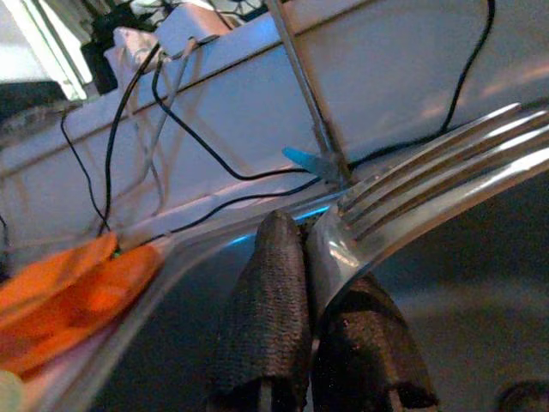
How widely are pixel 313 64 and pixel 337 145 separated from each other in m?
0.11

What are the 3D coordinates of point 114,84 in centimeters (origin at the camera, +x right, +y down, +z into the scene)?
(-25.3, -18.6, 54.4)

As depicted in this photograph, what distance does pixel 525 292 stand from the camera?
383 mm

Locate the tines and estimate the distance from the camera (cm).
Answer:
(434, 176), 7.1 cm

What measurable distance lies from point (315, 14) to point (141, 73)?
0.24 metres

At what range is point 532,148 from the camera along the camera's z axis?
6.2 cm

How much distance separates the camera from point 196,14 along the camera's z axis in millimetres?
413

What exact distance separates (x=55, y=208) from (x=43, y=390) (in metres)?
0.35

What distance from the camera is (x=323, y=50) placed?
43.0cm

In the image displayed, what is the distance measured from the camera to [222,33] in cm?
43.2

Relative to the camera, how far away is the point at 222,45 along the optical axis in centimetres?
43.4

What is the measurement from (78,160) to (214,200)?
219mm

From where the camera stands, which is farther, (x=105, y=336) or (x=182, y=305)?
(x=182, y=305)

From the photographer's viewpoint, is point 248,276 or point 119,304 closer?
point 248,276

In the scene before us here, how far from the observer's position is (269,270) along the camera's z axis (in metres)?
0.07

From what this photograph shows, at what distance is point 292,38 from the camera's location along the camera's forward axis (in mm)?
386

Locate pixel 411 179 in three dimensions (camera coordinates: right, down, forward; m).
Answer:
(0.030, -0.005, 0.075)

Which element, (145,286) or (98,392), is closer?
(98,392)
